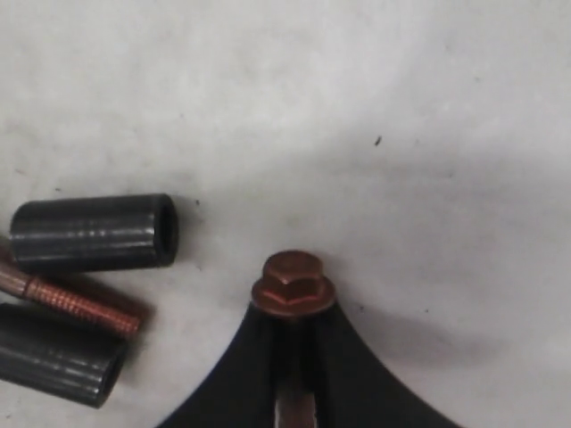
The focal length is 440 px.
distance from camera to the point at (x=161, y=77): 0.10m
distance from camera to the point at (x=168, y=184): 0.11m
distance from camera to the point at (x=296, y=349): 0.10m
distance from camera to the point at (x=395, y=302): 0.12m
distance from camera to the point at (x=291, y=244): 0.11m
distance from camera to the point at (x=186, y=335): 0.12m
